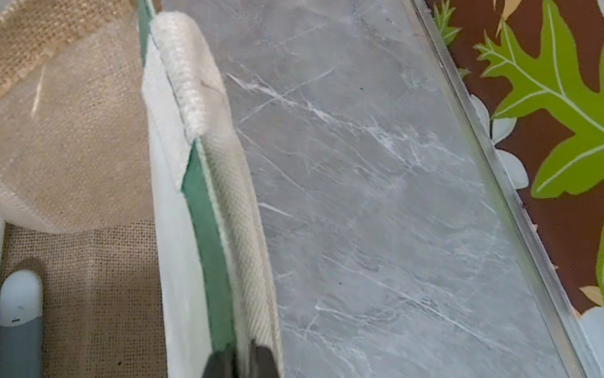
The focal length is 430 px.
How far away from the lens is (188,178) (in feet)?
0.352

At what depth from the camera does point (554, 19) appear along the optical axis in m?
0.391

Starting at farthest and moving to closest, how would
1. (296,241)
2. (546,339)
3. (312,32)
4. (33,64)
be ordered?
(312,32) > (546,339) > (296,241) > (33,64)

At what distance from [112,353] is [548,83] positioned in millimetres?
405

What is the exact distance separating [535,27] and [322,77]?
187 mm

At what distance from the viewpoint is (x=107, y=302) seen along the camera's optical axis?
28.7cm

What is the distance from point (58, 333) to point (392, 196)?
273 mm

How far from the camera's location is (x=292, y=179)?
1.223 ft

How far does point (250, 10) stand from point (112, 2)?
12.14 inches

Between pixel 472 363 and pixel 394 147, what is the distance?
163mm

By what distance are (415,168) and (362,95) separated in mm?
78

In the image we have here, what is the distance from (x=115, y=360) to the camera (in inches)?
10.98

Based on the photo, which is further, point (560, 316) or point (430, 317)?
point (560, 316)

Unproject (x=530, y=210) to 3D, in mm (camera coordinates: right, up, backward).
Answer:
(211, -14, -464)

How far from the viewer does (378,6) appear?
46.1 centimetres

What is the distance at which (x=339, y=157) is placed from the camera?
39.0 centimetres

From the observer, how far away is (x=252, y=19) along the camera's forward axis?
420 mm

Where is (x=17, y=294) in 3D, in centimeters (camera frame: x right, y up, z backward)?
(-18.7, -6.5, -26.6)

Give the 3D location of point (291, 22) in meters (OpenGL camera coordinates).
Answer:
(-0.012, 0.157, -0.428)

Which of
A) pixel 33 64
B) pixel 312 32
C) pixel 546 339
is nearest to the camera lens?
pixel 33 64

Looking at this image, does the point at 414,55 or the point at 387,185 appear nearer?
the point at 387,185

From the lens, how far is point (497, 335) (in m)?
0.370
